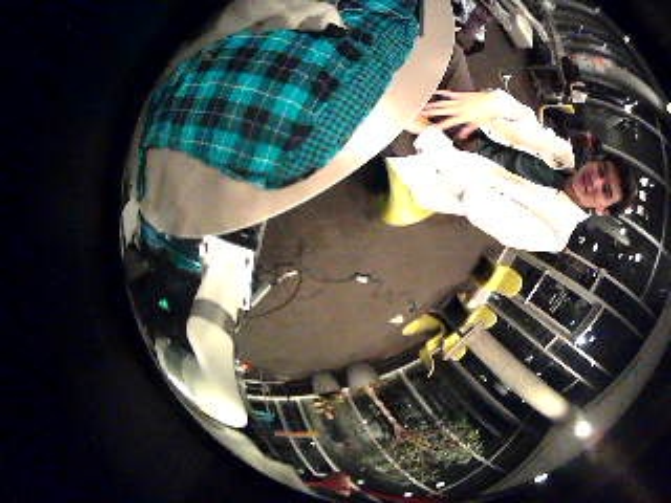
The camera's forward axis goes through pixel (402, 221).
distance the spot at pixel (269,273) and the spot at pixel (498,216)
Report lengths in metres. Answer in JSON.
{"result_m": 1.357}
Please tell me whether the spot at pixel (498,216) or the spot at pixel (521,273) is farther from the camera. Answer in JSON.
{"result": "spot at pixel (521,273)"}
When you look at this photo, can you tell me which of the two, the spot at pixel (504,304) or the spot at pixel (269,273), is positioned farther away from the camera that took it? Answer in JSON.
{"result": "spot at pixel (504,304)"}
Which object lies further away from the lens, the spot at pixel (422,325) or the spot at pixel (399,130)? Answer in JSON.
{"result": "spot at pixel (422,325)"}
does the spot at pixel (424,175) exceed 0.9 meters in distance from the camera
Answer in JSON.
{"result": false}
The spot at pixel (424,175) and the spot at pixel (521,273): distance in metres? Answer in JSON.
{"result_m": 4.179}
